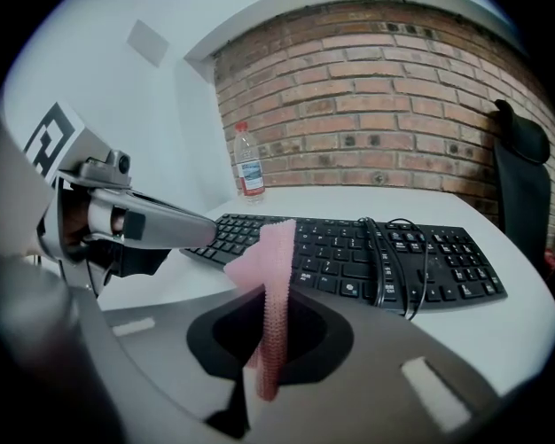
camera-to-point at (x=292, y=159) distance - 0.46m
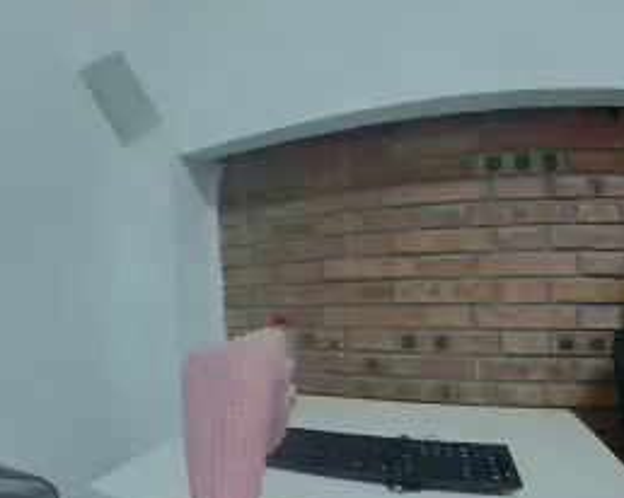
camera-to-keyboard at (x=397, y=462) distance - 0.48m
